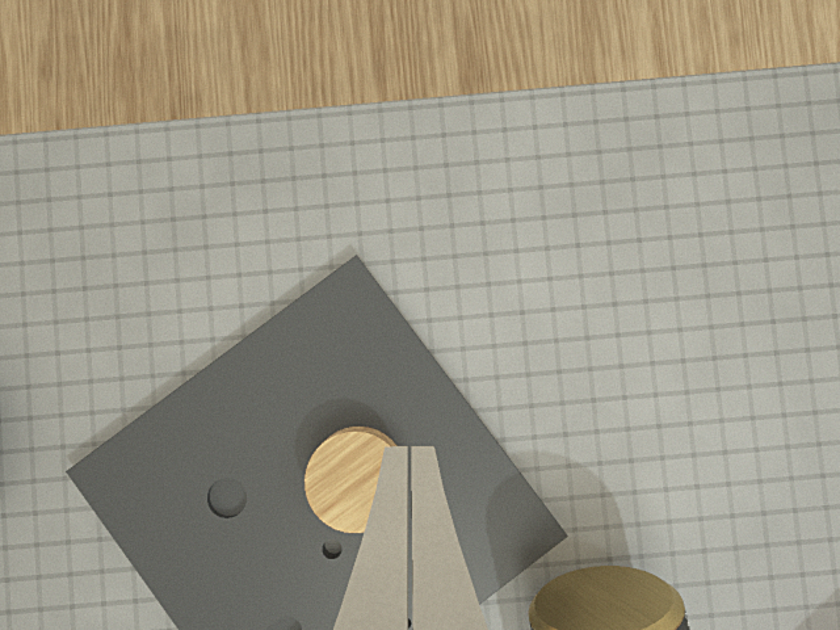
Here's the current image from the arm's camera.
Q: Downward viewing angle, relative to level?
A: 87 deg
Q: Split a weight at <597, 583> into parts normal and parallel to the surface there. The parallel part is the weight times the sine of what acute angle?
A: 90 deg
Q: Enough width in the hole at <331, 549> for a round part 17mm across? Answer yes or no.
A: no
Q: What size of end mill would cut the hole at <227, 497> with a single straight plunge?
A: 22mm
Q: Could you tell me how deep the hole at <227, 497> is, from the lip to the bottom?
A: 4mm
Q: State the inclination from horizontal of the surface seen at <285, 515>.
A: 0 deg
